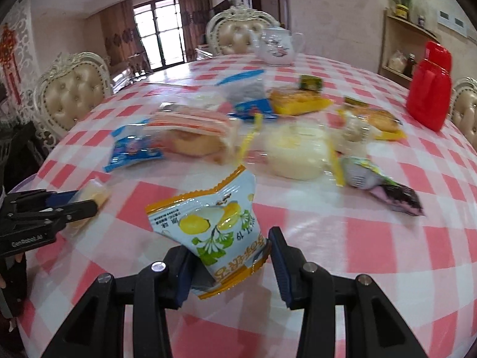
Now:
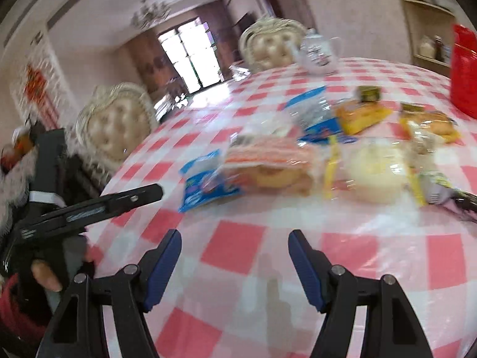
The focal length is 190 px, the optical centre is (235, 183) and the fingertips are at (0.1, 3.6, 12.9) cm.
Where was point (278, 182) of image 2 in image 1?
[195, 149]
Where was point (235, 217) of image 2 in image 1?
[153, 179]
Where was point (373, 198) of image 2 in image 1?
[288, 173]
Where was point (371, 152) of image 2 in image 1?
[291, 129]
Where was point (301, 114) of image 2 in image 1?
[234, 92]
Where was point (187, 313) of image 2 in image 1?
[99, 265]
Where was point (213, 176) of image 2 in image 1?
[137, 139]
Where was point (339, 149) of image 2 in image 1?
[261, 125]
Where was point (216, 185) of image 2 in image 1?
[139, 147]
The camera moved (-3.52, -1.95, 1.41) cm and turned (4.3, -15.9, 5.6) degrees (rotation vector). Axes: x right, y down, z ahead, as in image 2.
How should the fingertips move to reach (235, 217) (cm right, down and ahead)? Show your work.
In image 1: (153, 179)
Lens distortion: too large to triangulate
Estimated depth ≈ 21.0 cm
Right of the camera = (x - centre x) × depth / focal length = (235 - 235) × 21.0 / 190 = 0.0 cm
Down from the camera = (y - centre y) × depth / focal length = (217 - 183) × 21.0 / 190 = 3.8 cm
Offset = (right, down, depth) - fingertips = (0.0, 3.8, 21.0) - (0.1, 3.6, 12.9) = (-0.1, 0.2, 8.1) cm
Would the fingertips close on that exact spot? no
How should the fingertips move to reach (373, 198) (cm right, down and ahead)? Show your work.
In image 1: (288, 173)
Lens distortion: too large to triangulate
Estimated depth ≈ 14.3 cm
Right of the camera ≈ 12.9 cm
Down from the camera ≈ 1.4 cm
Offset = (right, down, depth) - fingertips = (12.9, 1.4, 14.3) - (0.1, 3.6, 12.9) = (12.8, -2.2, 1.4) cm
Would the fingertips close on that exact spot? no
